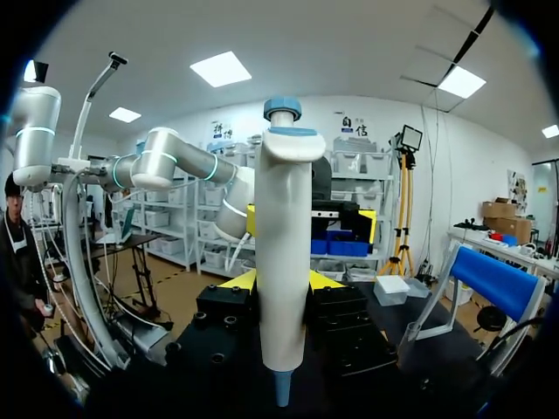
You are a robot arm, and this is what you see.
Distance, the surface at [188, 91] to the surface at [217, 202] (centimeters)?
177cm.
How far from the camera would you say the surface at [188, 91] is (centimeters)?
211cm.
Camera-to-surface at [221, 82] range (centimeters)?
197cm.
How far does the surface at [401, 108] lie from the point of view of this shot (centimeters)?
204cm.
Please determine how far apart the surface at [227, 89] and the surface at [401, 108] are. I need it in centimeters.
257cm.
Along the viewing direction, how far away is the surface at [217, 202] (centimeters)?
221cm.
